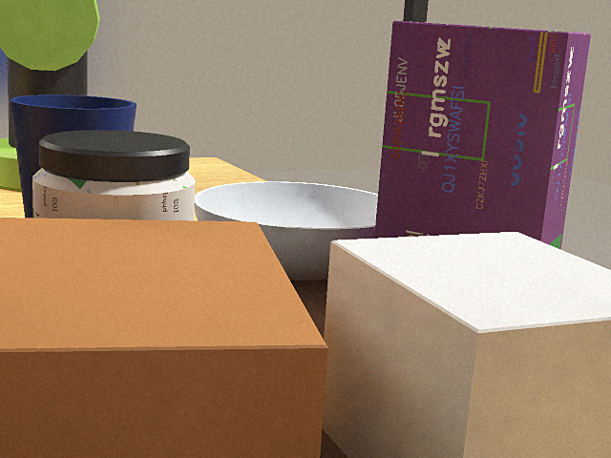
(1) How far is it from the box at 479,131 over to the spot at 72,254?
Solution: 22.7 cm.
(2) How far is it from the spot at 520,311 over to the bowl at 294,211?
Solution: 39.0 cm.
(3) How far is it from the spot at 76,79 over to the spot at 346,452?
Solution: 56.1 cm.
